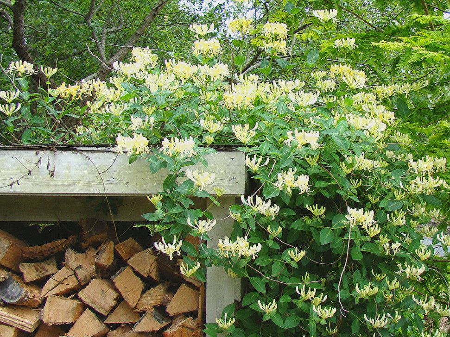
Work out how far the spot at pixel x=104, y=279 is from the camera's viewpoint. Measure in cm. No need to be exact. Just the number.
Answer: 200
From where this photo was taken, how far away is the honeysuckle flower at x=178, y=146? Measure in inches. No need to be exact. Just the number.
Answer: 61
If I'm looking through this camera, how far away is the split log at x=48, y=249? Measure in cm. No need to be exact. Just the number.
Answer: 205
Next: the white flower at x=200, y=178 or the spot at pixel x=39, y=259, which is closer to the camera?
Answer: white flower at x=200, y=178
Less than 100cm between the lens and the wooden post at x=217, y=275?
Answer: no
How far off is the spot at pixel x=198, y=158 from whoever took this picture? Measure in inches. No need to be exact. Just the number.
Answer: 63
